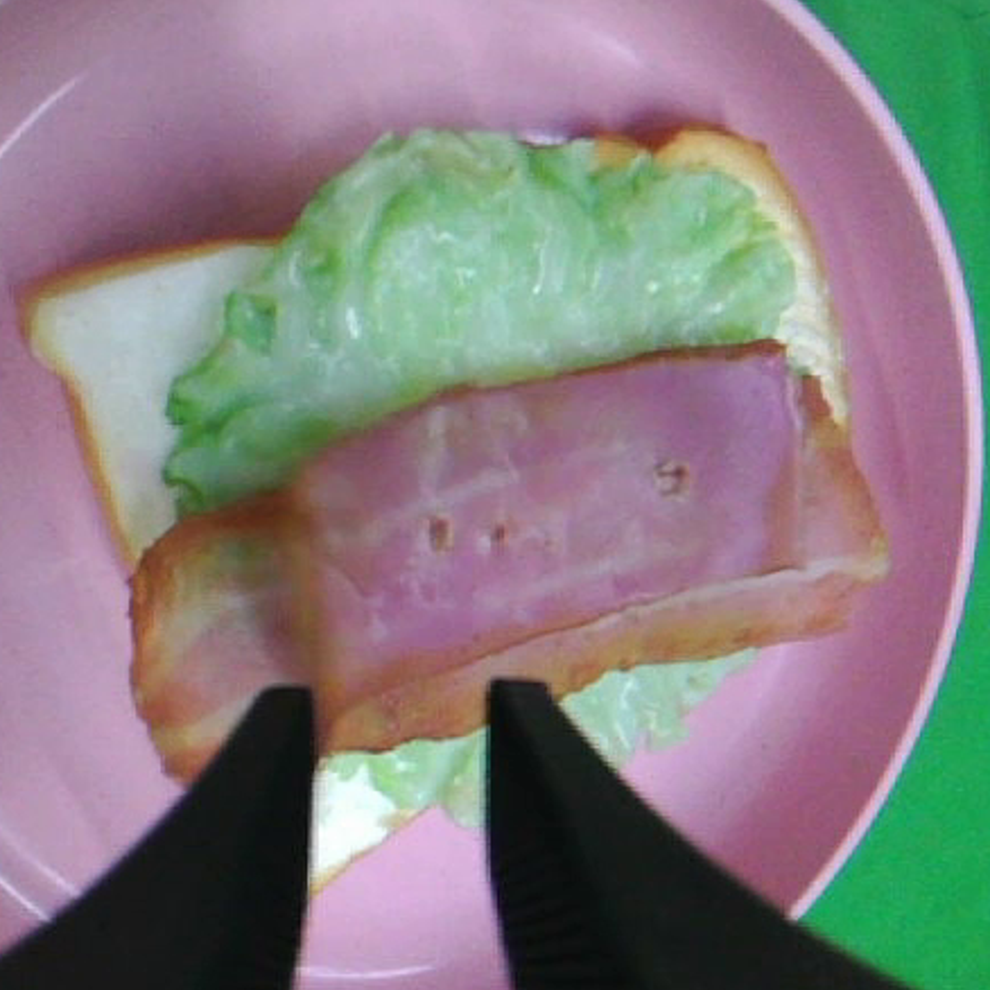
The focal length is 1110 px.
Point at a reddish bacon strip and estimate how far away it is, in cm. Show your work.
Position in the image: (658, 507)
Edge pixels: (136, 653), (848, 454)
Apparent size = sqrt((848 - 136)^2 + (653 - 454)^2) = 739 px
True size ≈ 12.8 cm
Depth = focal length * true size / apparent size = 1110 * 12.8 / 739 = 19.2 cm
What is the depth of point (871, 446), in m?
0.22
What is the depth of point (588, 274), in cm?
18.2
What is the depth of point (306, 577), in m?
0.17
